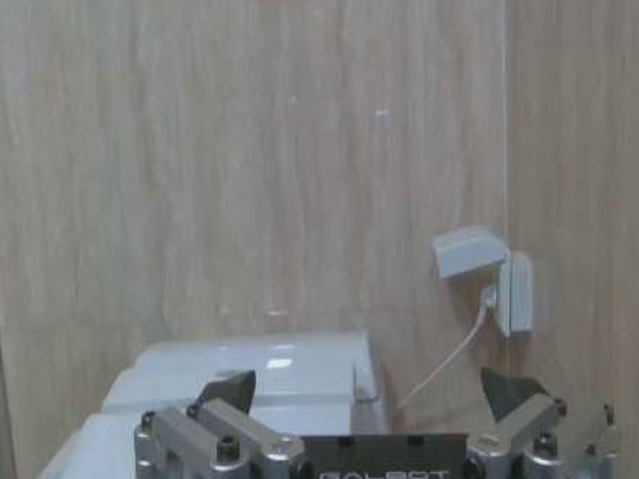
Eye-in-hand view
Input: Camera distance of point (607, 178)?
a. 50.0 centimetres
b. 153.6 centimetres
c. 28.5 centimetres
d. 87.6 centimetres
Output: a
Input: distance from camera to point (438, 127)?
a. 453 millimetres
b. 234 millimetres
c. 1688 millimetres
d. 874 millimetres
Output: d
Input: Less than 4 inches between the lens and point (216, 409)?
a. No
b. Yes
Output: a
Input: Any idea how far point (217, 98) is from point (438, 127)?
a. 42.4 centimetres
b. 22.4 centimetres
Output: a
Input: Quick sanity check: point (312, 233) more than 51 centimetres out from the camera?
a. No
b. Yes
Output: b
